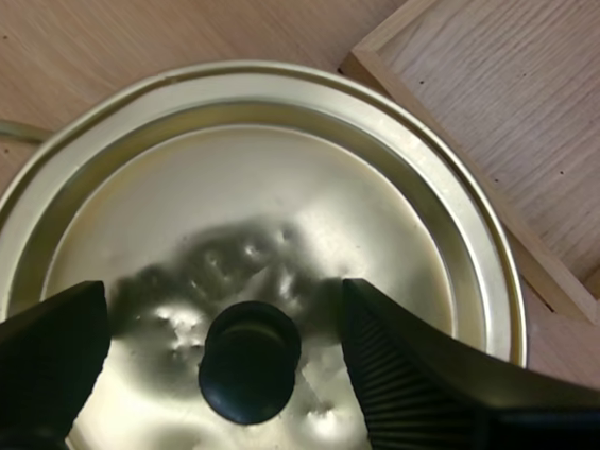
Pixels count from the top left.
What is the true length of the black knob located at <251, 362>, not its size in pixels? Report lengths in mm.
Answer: About 33 mm.
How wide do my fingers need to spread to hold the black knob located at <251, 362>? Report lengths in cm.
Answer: About 2.2 cm.
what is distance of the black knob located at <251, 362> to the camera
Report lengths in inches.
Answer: About 3.9 in.
